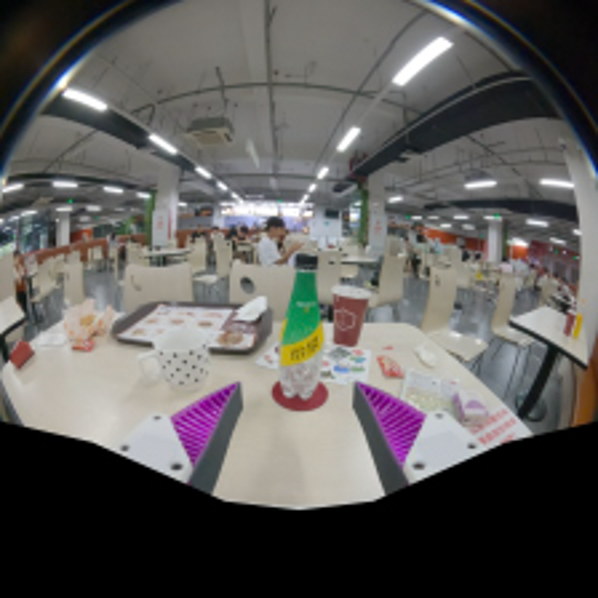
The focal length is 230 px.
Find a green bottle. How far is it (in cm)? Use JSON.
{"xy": [303, 332], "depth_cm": 28.8}
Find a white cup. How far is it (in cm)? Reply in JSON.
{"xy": [182, 353], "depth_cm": 29.5}
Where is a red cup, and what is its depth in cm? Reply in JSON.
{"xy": [348, 321], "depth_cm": 49.8}
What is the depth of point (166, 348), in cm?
32.2
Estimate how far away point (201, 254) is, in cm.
350.9
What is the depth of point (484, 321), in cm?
302.0
